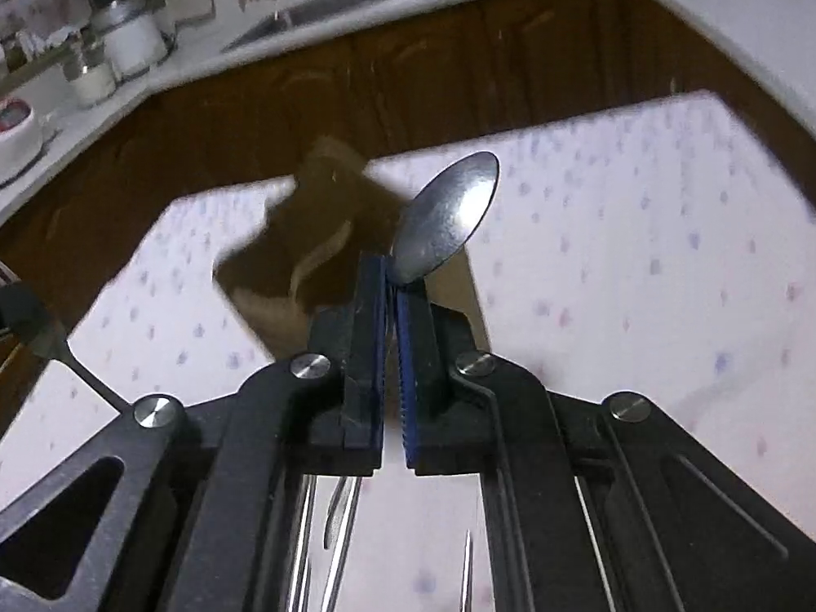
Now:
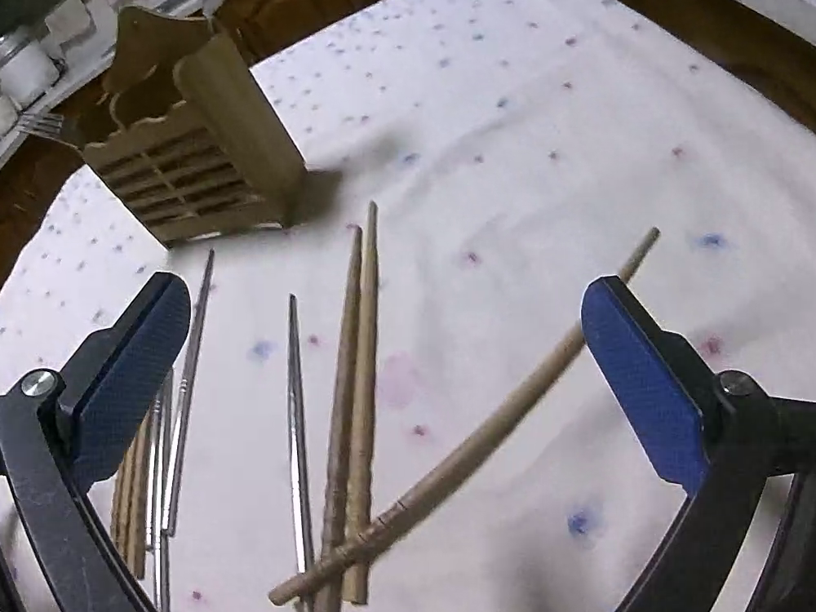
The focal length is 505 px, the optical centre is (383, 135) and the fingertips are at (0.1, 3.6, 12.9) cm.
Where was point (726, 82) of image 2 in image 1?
out of view
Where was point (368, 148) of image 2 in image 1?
[565, 363]
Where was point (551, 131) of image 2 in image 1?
[764, 415]
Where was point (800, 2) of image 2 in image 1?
out of view
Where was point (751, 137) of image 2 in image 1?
out of view
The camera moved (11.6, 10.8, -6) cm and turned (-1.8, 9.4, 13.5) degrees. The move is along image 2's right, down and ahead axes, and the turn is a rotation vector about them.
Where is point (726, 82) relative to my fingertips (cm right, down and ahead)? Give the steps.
Same point in image 1: out of view, so can't triangulate
Depth by eye ≈ 24.3 cm
Right of the camera ≈ 20.0 cm
Down from the camera ≈ -3.1 cm
Offset = (right, down, depth) - fingertips = (20.0, -3.1, 24.3) - (0.1, 3.6, 12.9) = (19.9, -6.7, 11.4) cm
If I closed now, would that point be between the fingertips? no
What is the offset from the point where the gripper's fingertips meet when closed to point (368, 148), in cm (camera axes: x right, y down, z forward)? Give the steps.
Same point in image 1: (565, 363)
Lens distortion: too large to triangulate
Depth by eye ≈ 37.8 cm
Right of the camera = (x - centre x) × depth / focal length = (368 - 383) × 37.8 / 505 = -1.1 cm
Down from the camera = (y - centre y) × depth / focal length = (148 - 135) × 37.8 / 505 = 1.0 cm
Offset = (right, down, depth) - fingertips = (-1.1, 1.0, 37.8) - (0.1, 3.6, 12.9) = (-1.2, -2.6, 24.9) cm
If I closed now, would that point be between the fingertips? no
